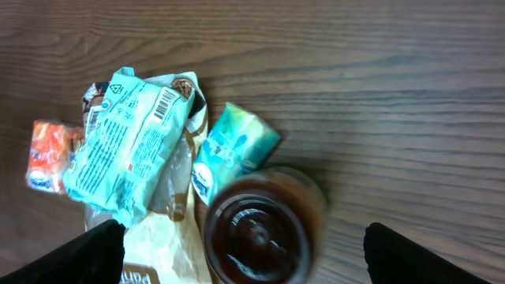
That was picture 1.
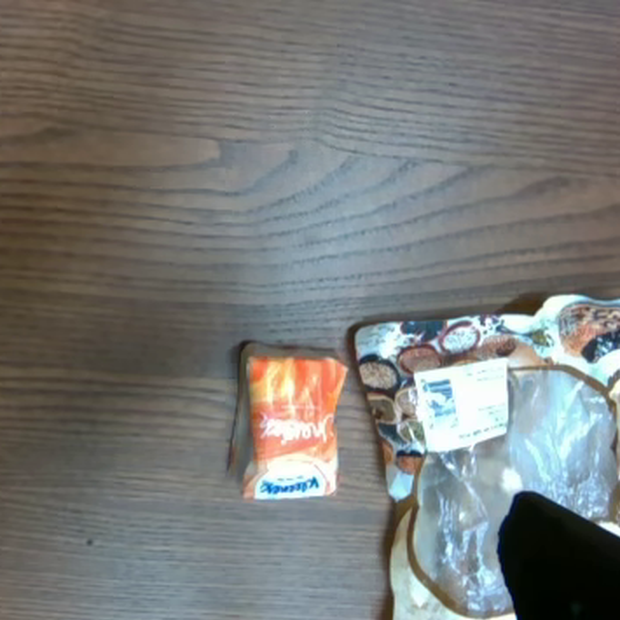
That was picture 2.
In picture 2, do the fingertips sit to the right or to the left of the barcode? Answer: left
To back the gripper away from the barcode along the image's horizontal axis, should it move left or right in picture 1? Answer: right
